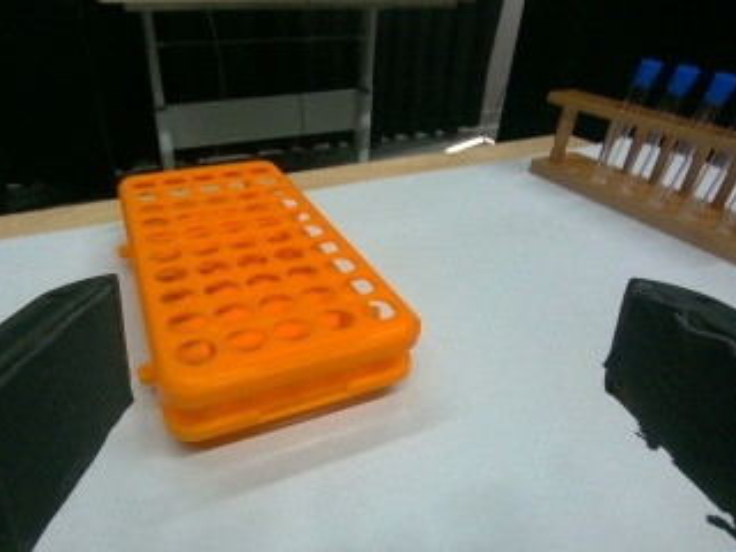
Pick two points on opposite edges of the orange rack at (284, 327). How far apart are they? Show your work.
Physical size ~ 12.5 cm
Edges: (143, 311), (380, 276)
Apparent size = sqrt((380 - 143)**2 + (311 - 276)**2) = 240 px
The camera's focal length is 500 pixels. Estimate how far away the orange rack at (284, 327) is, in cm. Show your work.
Depth = focal length * physical size / apparent size = 500 * 12.5 / 240 = 26.0 cm
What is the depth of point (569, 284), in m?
0.362
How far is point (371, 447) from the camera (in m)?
0.238
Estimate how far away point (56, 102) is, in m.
1.548
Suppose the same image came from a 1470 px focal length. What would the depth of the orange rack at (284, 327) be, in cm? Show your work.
Depth = focal length * physical size / apparent size = 1470 * 12.5 / 240 = 76.6 cm
